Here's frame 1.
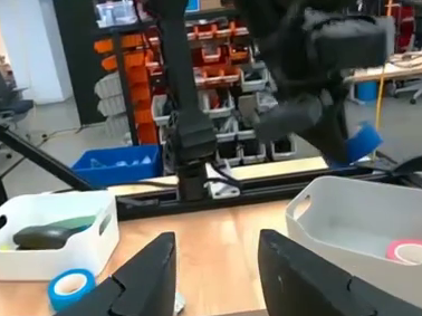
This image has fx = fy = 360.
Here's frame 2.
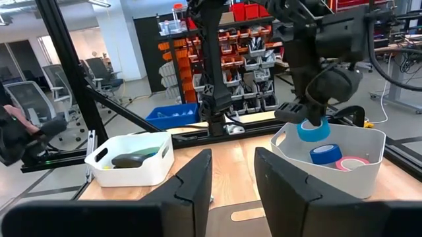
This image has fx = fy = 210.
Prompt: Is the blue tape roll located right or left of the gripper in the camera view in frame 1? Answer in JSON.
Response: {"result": "left"}

